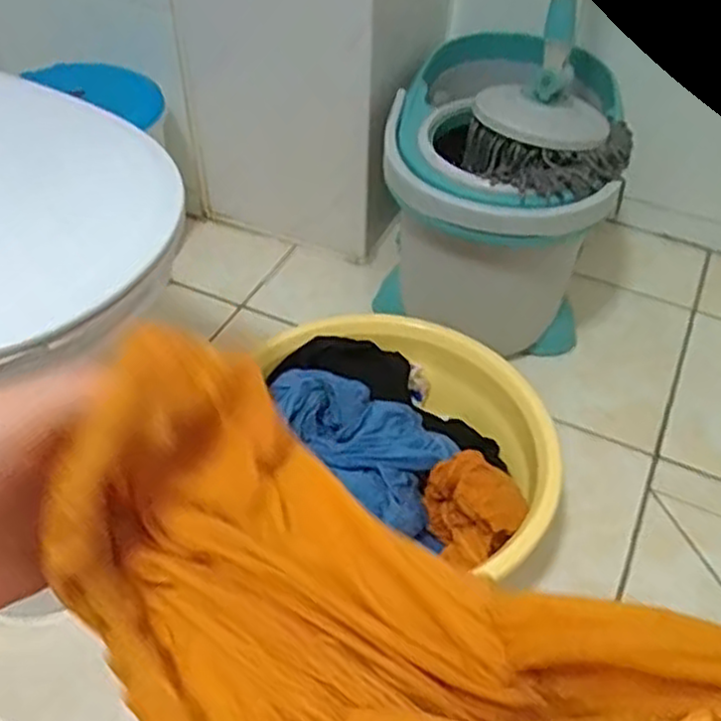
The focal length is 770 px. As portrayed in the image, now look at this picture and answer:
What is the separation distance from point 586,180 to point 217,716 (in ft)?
2.49

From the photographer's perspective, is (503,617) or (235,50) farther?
(235,50)

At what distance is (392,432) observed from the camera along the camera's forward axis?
84.1 cm

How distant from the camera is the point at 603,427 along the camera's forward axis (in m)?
1.02

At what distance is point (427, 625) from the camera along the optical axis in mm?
279

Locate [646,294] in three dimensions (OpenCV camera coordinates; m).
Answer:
(0.446, -0.103, 1.200)

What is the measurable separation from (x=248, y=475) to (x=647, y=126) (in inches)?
50.58

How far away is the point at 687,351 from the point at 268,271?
0.66 metres

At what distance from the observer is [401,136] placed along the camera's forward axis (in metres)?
0.94

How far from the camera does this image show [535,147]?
88.9cm

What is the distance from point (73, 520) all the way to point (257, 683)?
0.293 feet

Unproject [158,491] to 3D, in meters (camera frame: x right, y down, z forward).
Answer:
(-0.072, 0.047, 0.274)

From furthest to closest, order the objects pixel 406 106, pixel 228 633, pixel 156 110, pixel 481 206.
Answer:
pixel 156 110, pixel 406 106, pixel 481 206, pixel 228 633

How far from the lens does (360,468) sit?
805mm

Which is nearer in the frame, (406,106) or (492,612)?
(492,612)

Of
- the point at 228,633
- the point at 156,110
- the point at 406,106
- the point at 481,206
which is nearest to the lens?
the point at 228,633

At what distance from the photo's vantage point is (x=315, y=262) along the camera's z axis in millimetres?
1252

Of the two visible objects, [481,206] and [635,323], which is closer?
[481,206]

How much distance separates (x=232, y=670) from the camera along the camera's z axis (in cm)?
27.8

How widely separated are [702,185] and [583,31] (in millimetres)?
348

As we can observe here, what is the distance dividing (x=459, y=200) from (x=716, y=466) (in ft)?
1.62

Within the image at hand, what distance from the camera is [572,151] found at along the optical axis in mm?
883

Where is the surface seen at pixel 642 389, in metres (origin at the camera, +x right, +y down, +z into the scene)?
(0.396, 0.041, 1.080)
